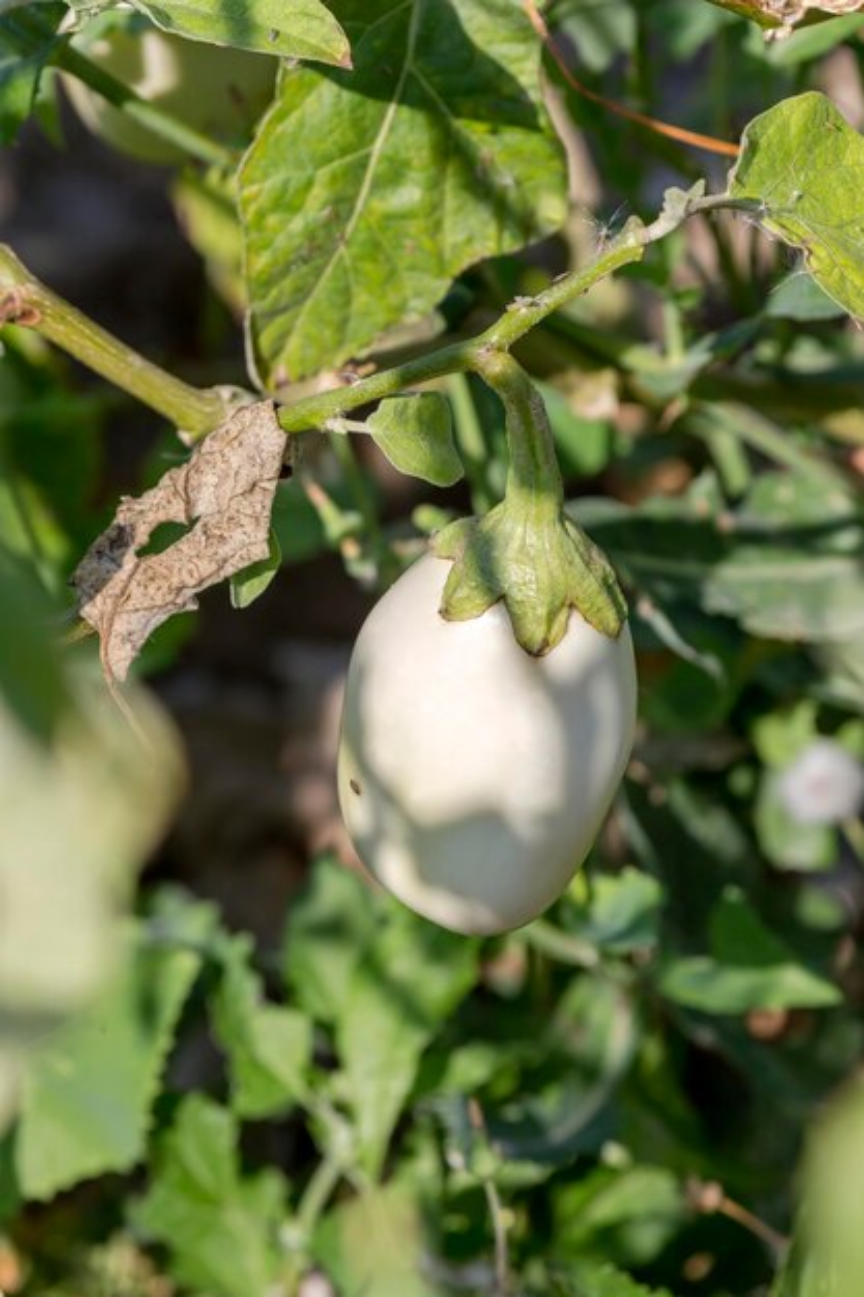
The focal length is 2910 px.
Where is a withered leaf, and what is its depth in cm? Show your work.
Pixel: (199, 552)
Edge pixels: (100, 637), (278, 423)
Span in pixels = √((278 - 100)² + (637 - 423)²) = 278 px
Real span ≈ 5.3 cm
Depth = focal length · real span / span in pixels = 2910 · 5.3 / 278 = 55.5 cm
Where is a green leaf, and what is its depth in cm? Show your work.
Pixel: (108, 1061)
Edge pixels: (36, 1198), (193, 906)
Span in pixels = √((193 - 36)² + (1198 - 906)²) = 332 px
Real span ≈ 9.2 cm
Depth = focal length · real span / span in pixels = 2910 · 9.2 / 332 = 80.6 cm
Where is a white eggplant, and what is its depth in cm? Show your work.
Pixel: (479, 755)
Edge pixels: (442, 560), (483, 933)
Span in pixels = √((483 - 442)² + (933 - 560)²) = 375 px
Real span ≈ 7.1 cm
Depth = focal length · real span / span in pixels = 2910 · 7.1 / 375 = 55.1 cm
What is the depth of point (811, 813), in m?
0.886
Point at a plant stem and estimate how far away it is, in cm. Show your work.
Pixel: (508, 320)
Edge pixels: (289, 431), (749, 199)
Span in pixels = √((749 - 289)² + (431 - 199)²) = 515 px
Real span ≈ 9.3 cm
Depth = focal length · real span / span in pixels = 2910 · 9.3 / 515 = 52.5 cm
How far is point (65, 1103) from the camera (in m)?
0.805
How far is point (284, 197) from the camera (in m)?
0.633
